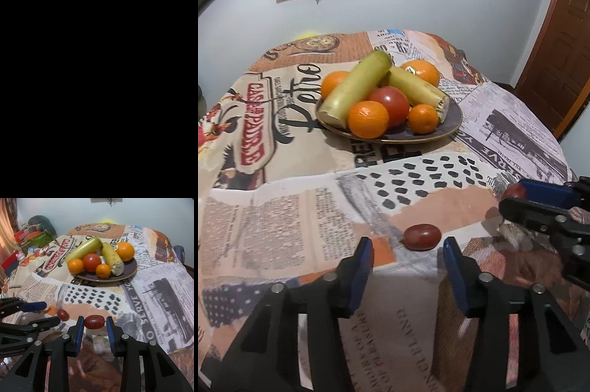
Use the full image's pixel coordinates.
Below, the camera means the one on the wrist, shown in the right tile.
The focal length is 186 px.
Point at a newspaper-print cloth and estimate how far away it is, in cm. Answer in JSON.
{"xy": [288, 196], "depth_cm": 14.5}
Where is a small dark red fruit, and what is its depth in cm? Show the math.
Position in the image: (422, 237)
Opposite edges: (402, 238), (441, 238)
Size in the image = 441 - 402 = 39 px
True size ≈ 2.9 cm
Depth = focal length × true size / size in the image = 186 × 2.9 / 39 = 13.8 cm
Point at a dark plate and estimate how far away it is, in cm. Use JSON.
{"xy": [451, 119], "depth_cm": 22.3}
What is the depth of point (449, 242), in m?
0.11
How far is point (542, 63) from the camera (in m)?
1.18
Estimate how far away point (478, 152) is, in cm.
21.4
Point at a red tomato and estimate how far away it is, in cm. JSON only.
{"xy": [390, 104], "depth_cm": 17.1}
